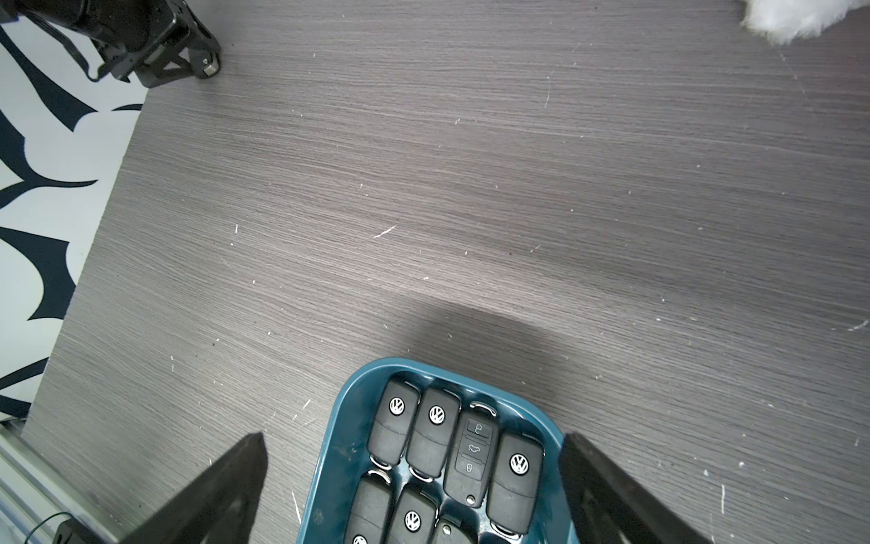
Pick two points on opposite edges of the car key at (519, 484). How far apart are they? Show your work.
True span ≈ 3.1 cm
Edges: (492, 479), (537, 488)
Apparent span = sqrt((537 - 492)^2 + (488 - 479)^2) = 46 px
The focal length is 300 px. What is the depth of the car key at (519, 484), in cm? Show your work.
Depth = focal length * true span / apparent span = 300 * 3.1 / 46 = 20.2 cm
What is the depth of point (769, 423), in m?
0.203
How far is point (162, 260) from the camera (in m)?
0.397
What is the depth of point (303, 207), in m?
0.344
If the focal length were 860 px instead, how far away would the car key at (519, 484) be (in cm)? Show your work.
Depth = focal length * true span / apparent span = 860 * 3.1 / 46 = 58.0 cm
